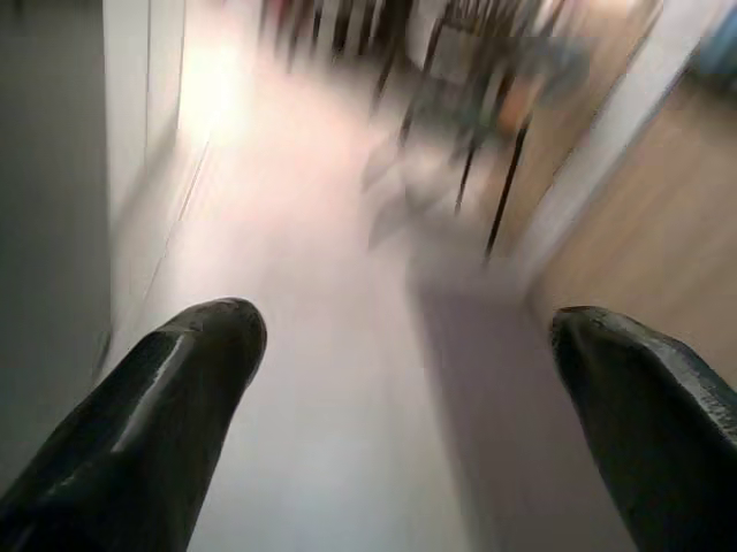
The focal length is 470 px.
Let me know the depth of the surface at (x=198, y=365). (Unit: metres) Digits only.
0.073
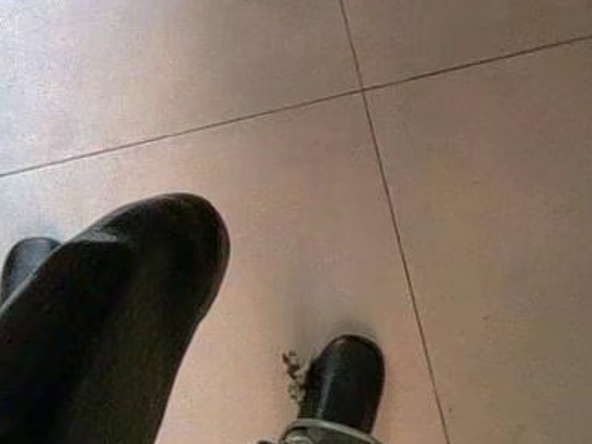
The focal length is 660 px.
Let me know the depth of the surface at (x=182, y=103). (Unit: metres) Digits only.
0.693
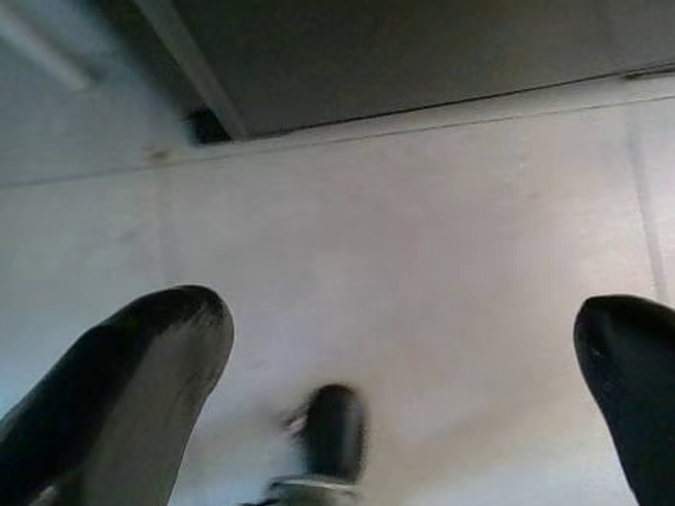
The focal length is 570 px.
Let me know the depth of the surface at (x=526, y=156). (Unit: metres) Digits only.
0.644
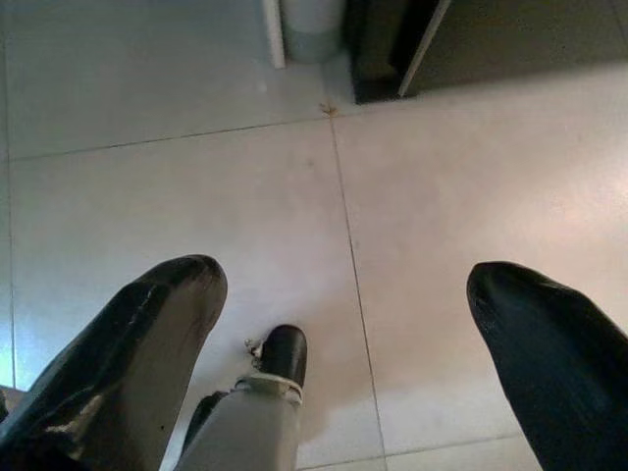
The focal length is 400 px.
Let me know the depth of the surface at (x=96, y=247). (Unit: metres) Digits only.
0.676
